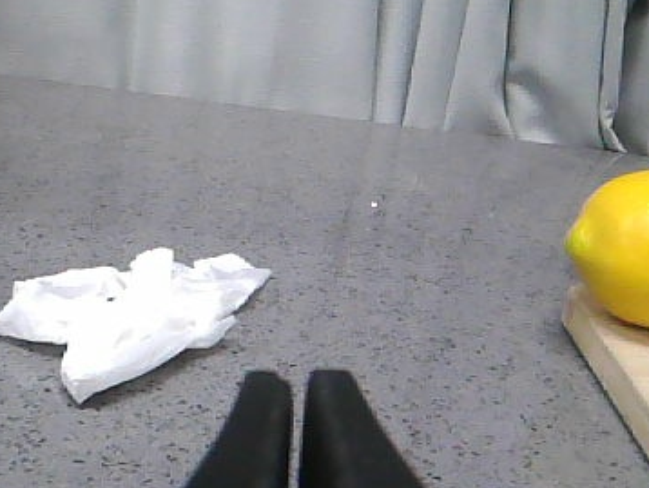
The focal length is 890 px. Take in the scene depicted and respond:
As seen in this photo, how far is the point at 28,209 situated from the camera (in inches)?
17.63

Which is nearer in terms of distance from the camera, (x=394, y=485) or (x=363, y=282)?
(x=394, y=485)

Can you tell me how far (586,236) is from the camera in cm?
35.9

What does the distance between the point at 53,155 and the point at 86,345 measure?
0.826ft

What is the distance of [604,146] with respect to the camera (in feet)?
2.397

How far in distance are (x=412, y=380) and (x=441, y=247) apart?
0.473ft

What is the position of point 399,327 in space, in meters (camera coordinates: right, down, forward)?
(0.032, 0.035, 0.385)

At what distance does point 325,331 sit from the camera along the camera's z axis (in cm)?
37.2

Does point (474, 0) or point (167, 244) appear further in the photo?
point (474, 0)

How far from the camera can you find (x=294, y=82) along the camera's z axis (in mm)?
703

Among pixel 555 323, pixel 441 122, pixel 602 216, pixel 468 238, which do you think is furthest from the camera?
pixel 441 122

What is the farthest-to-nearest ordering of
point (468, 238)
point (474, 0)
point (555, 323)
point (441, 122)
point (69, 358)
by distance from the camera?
point (441, 122)
point (474, 0)
point (468, 238)
point (555, 323)
point (69, 358)

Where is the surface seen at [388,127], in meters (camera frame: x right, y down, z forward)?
(0.051, -0.091, 0.700)

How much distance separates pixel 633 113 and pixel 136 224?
0.453 metres

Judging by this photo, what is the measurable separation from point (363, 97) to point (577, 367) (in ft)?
1.267

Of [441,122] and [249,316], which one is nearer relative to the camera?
[249,316]

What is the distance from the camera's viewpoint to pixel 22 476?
0.264 metres

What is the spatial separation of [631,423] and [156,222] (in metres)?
0.243

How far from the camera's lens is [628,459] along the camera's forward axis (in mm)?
318

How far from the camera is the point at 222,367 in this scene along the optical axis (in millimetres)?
335

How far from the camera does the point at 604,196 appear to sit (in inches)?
14.32

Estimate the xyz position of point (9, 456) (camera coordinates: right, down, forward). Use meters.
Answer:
(-0.094, 0.063, 0.271)

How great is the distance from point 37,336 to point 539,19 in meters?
0.500
